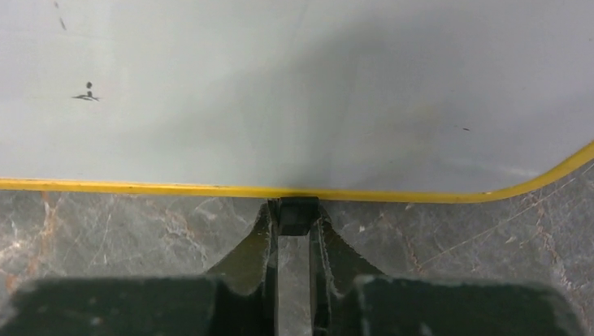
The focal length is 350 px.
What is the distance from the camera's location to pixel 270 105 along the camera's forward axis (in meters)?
0.137

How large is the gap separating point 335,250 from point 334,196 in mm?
63

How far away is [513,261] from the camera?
0.572 ft

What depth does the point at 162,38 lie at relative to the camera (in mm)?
127

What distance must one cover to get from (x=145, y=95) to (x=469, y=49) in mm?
125

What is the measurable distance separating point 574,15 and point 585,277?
0.134 meters

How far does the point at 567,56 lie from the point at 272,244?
14.0 centimetres

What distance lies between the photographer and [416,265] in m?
0.170

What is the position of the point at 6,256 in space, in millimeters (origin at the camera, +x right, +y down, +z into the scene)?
(-125, 38, 151)

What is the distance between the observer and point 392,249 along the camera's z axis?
0.544 ft

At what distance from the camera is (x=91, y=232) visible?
0.151 m

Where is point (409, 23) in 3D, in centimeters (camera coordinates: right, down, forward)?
(4.2, -5.4, 13.0)

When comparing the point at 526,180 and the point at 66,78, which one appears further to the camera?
the point at 526,180

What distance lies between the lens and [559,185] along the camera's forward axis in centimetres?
16.3

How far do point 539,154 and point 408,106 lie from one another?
0.068m

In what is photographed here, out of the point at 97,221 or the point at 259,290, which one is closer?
the point at 259,290

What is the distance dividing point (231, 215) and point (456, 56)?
4.43 inches

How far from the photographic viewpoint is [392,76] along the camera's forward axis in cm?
13.7

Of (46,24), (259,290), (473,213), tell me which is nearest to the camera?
(259,290)

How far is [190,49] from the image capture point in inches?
5.06

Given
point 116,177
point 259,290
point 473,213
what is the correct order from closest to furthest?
1. point 259,290
2. point 116,177
3. point 473,213

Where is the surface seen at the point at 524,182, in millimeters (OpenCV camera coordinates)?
(105, 7, 159)
